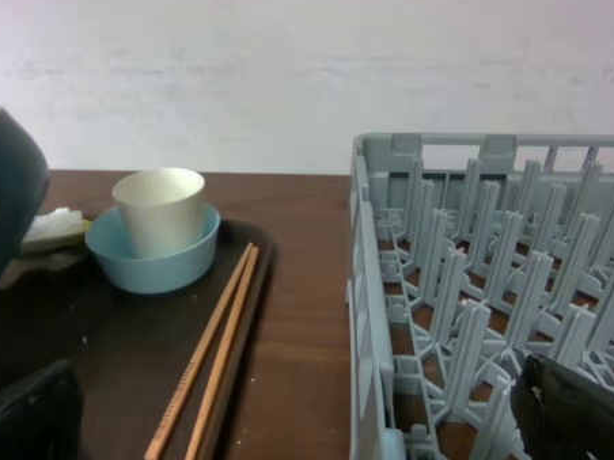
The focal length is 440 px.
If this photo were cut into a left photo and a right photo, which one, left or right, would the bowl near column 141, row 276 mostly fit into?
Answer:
Left
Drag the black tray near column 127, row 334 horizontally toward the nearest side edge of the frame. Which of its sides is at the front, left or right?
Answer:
Left
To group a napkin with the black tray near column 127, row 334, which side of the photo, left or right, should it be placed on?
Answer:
Left
